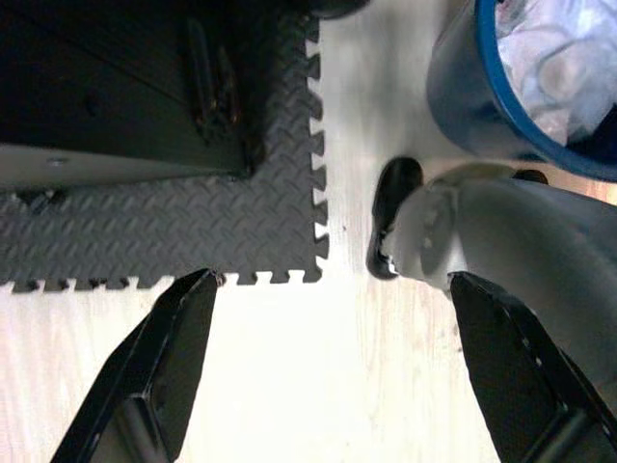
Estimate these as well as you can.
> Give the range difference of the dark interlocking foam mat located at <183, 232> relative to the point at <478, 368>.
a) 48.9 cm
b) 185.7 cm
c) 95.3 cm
a)
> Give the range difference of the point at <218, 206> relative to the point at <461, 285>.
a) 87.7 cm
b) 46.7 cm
b)
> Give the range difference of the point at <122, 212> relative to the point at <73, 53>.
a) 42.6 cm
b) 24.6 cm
a)
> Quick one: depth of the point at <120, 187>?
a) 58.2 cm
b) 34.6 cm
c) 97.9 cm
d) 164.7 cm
a)
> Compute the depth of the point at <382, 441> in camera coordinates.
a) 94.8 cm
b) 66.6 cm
b)
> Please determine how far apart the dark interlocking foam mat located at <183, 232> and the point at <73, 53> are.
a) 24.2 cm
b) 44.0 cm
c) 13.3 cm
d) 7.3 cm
b)
